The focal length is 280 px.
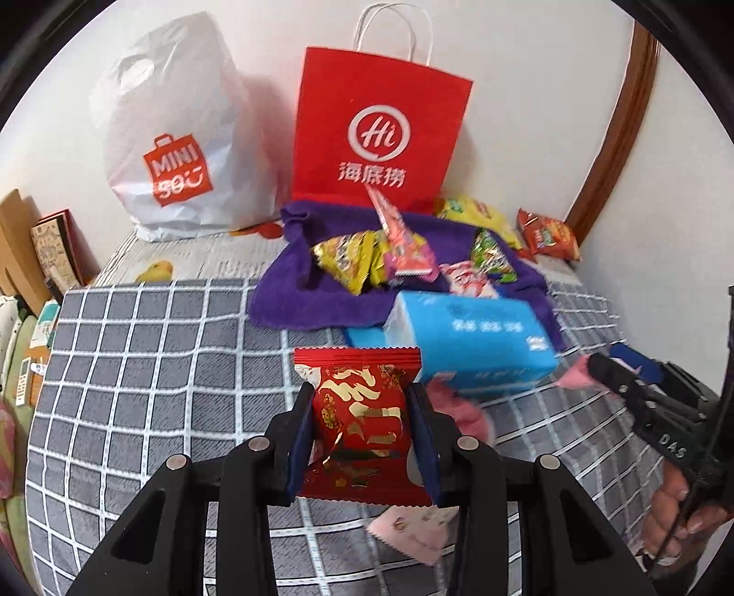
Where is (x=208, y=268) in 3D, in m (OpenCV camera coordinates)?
(-0.189, -0.061, 0.307)

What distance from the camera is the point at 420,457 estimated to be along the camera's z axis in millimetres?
86

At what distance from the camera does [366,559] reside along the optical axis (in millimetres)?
137

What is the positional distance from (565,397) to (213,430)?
36.5cm

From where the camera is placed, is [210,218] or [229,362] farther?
[210,218]

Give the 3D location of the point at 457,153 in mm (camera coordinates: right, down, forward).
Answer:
(181, -313, 449)

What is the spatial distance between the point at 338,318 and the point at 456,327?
0.108 m

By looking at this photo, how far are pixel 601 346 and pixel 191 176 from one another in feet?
2.150

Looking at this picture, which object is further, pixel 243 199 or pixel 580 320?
pixel 580 320

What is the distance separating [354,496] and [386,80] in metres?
0.412

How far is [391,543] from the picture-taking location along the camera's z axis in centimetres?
14.5

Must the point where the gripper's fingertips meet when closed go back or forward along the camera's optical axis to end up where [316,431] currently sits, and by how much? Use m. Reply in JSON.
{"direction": "back", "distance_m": 0.034}

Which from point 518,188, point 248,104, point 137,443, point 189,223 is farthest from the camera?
point 518,188

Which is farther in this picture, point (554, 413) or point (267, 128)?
point (267, 128)

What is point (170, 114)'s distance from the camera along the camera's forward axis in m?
0.201

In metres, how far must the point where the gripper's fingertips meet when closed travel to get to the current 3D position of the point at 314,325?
0.143

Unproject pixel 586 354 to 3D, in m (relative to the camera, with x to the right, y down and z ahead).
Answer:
(0.334, 0.054, 0.318)

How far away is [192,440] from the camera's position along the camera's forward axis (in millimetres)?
173

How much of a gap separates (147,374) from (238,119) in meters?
0.299

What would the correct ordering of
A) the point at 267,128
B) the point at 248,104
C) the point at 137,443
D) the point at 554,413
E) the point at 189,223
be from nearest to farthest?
the point at 137,443, the point at 554,413, the point at 248,104, the point at 189,223, the point at 267,128

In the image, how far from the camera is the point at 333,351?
0.117 m

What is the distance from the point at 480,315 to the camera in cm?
24.0

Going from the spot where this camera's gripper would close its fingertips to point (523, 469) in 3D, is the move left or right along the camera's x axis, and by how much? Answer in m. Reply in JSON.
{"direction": "right", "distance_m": 0.050}

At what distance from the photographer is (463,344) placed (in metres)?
0.215

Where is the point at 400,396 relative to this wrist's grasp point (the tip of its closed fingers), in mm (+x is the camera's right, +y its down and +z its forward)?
(15, -5, -28)

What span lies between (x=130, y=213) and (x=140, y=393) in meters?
0.281

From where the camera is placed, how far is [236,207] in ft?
1.113
